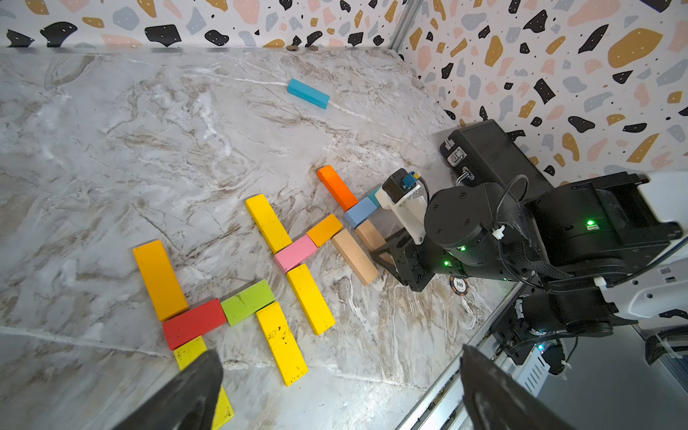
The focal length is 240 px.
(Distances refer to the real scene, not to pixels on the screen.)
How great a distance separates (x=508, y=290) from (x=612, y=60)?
18.98 inches

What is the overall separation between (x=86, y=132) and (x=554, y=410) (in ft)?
2.730

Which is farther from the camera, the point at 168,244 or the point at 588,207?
the point at 168,244

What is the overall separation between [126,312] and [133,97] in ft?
1.071

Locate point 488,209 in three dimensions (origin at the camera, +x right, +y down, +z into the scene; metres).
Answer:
(0.126, -0.011, 0.203)

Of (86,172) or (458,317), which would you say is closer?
(86,172)

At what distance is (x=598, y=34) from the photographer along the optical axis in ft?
1.612

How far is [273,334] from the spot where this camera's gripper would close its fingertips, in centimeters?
23.3

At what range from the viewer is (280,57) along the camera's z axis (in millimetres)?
579

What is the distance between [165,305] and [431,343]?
372 mm

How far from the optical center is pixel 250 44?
21.79 inches

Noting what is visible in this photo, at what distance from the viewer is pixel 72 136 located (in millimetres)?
336

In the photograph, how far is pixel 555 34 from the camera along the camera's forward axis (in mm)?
537

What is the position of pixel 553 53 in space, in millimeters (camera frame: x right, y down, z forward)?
(485, -362, 549)

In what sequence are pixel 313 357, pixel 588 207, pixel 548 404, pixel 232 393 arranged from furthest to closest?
pixel 548 404 → pixel 313 357 → pixel 232 393 → pixel 588 207

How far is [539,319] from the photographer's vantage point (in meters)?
0.423

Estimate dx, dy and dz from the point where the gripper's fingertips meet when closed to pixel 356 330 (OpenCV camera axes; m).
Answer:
(0.023, 0.094, 0.255)

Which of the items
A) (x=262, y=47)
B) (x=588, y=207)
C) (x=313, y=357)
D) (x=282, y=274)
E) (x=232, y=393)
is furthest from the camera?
(x=262, y=47)

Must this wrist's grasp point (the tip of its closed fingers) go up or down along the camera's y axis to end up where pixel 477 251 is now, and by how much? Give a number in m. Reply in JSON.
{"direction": "up", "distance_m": 0.027}

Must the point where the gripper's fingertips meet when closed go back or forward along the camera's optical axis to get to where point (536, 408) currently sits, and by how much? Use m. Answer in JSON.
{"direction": "back", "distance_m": 0.032}

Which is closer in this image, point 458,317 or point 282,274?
point 282,274

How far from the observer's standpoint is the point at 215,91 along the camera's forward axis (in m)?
0.459

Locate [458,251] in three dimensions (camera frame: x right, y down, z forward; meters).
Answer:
(0.111, 0.025, 0.226)

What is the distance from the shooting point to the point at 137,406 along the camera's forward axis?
242 mm

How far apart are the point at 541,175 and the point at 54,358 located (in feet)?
3.004

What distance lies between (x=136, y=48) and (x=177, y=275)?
0.420 meters

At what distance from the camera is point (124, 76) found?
1.333 ft
